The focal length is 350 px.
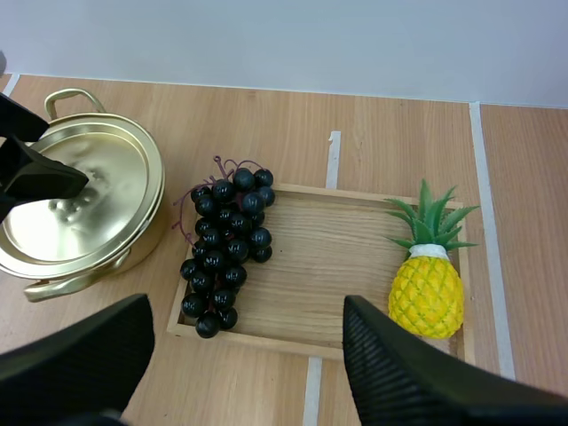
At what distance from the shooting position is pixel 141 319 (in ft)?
0.357

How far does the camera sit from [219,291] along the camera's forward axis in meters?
0.295

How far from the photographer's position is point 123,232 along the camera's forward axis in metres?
0.289

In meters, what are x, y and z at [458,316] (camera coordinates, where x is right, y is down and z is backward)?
(0.131, 0.077, -0.261)

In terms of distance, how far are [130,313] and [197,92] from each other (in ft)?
1.327

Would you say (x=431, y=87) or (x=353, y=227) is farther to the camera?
(x=431, y=87)

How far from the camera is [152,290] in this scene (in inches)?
13.54

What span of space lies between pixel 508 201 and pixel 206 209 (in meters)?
0.313

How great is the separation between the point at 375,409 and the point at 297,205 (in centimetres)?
28.7

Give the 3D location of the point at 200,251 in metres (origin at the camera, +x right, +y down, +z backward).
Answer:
(-0.079, 0.033, -0.314)

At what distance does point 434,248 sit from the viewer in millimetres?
284

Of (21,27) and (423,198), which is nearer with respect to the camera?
(423,198)

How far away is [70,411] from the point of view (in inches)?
2.91

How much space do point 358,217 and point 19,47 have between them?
477mm

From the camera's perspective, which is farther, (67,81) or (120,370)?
(67,81)

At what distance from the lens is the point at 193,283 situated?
0.295 meters

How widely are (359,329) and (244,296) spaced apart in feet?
0.792

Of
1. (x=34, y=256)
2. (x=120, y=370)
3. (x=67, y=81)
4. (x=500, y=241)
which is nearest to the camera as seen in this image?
(x=120, y=370)

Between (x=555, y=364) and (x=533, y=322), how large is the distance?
1.40 inches

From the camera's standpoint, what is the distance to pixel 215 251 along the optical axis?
299 millimetres

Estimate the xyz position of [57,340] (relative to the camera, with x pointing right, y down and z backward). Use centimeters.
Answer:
(-5.2, 2.8, -7.8)

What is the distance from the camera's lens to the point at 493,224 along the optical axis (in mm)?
353

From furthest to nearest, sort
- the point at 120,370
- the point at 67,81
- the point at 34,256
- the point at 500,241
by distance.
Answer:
the point at 67,81
the point at 500,241
the point at 34,256
the point at 120,370
